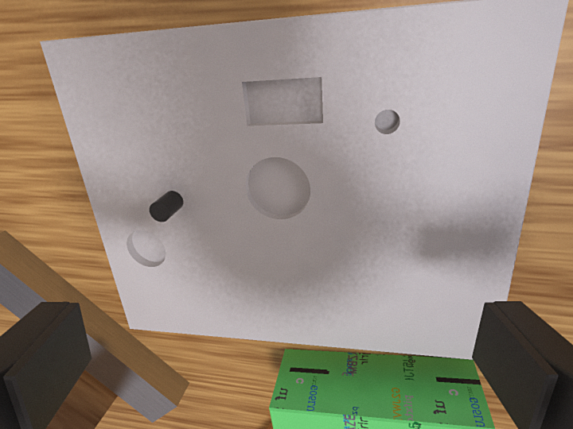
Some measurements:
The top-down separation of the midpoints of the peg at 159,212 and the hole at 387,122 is 90mm.
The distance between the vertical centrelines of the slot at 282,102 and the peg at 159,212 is 62mm.
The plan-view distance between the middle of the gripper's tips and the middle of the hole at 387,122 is 49mm.
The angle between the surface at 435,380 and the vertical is 0 degrees.
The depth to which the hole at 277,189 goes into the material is 4mm.
